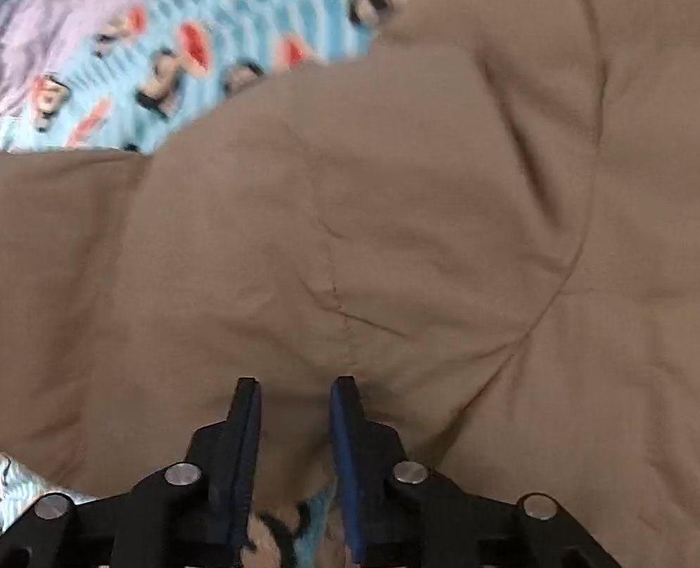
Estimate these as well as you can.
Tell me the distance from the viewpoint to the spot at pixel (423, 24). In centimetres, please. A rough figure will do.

about 15 centimetres

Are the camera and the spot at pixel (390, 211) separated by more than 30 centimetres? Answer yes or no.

no

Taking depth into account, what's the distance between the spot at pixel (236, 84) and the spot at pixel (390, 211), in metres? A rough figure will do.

about 0.16 metres

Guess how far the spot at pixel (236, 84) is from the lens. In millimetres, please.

about 230 millimetres

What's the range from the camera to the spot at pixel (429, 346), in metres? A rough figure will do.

about 0.12 metres

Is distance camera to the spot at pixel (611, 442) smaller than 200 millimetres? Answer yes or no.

yes

